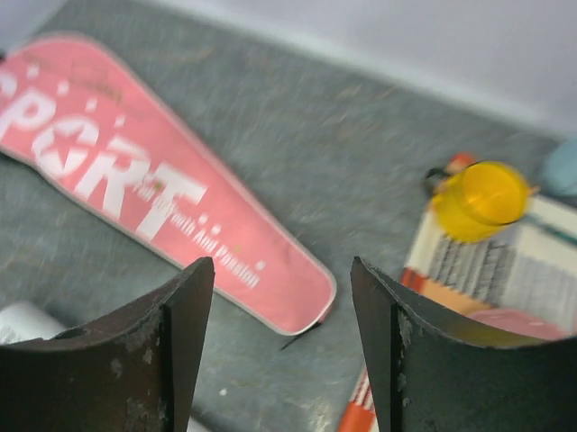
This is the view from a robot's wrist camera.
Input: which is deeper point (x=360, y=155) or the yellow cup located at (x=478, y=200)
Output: Point (x=360, y=155)
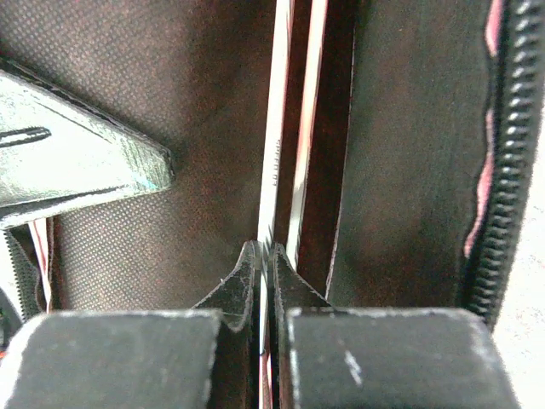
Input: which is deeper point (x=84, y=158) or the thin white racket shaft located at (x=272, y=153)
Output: The thin white racket shaft located at (x=272, y=153)
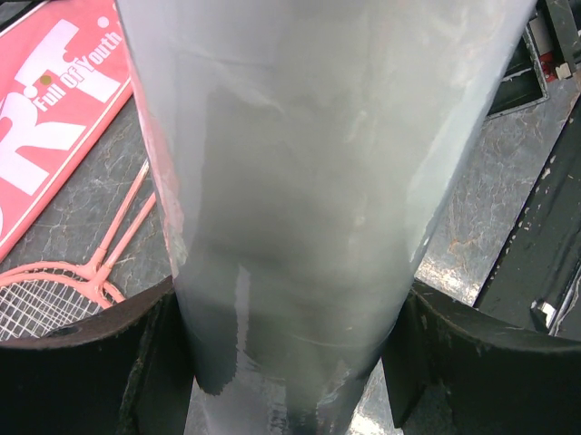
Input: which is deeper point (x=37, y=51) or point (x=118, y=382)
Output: Point (x=37, y=51)
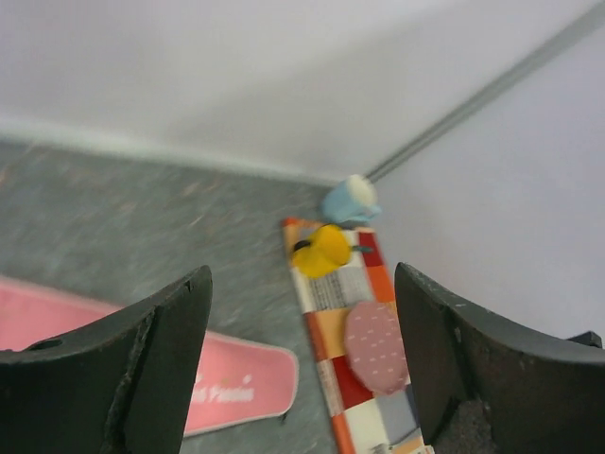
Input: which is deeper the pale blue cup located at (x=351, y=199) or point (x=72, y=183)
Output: The pale blue cup located at (x=351, y=199)
